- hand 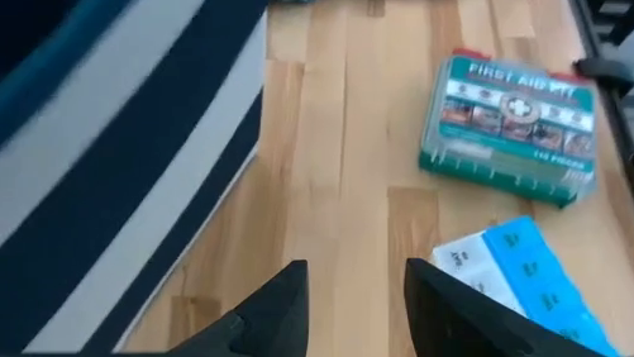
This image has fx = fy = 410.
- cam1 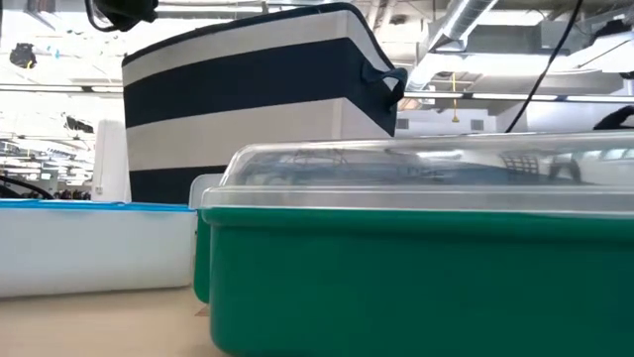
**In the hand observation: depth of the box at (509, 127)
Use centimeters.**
35

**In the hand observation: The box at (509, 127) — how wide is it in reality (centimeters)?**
14

